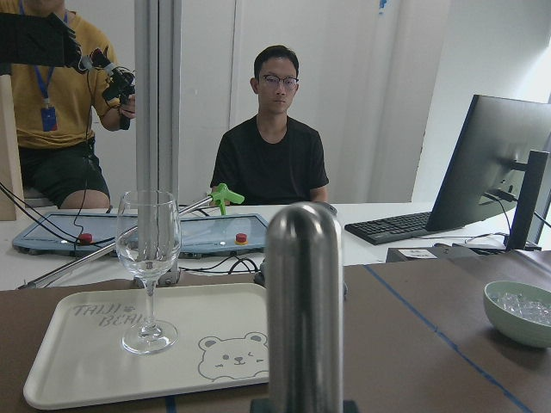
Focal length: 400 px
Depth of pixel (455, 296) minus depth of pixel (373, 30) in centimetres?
-175.8 cm
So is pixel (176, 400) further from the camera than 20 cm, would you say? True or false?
true
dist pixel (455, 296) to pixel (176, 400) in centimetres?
51.9 cm
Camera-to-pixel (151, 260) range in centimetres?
46.5 cm
